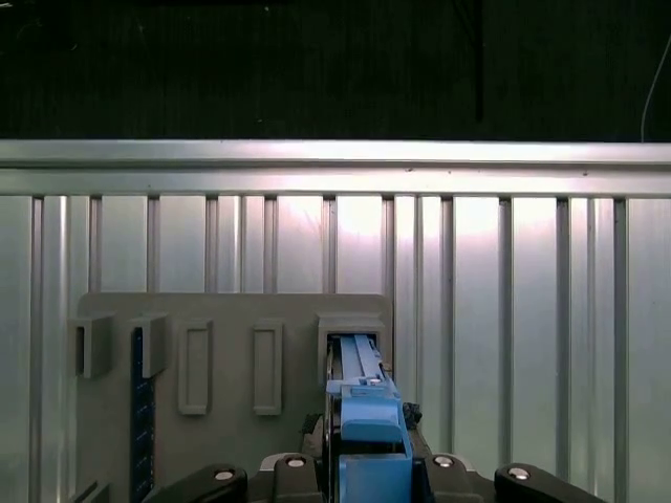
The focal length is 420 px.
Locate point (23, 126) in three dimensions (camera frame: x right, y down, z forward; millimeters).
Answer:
(-813, -338, 1068)

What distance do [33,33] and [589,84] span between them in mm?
1460

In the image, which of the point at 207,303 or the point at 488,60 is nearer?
the point at 207,303

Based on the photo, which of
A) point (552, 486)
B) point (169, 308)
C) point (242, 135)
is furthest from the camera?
point (242, 135)

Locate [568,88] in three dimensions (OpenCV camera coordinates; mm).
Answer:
(613, -441, 1080)

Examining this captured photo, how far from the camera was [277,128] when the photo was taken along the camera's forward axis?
3.494 feet

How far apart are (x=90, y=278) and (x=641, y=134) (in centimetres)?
131.1

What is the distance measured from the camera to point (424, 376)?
10.93 inches

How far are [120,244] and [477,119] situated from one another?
3.309 feet

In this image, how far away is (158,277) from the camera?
27.6cm

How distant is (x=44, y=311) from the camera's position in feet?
0.899

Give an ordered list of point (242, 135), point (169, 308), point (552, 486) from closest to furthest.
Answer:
1. point (552, 486)
2. point (169, 308)
3. point (242, 135)

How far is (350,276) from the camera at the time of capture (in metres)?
0.277

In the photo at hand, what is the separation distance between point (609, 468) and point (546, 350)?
0.299 feet

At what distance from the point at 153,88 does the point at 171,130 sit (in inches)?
4.75

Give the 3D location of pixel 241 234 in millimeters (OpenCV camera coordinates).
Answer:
(-63, -15, 278)

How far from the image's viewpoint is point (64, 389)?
273 millimetres

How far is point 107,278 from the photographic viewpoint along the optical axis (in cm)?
27.5

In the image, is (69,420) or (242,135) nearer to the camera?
(69,420)

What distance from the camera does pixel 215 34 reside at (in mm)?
1070

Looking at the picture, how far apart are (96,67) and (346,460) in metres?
1.263

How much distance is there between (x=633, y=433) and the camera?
278mm
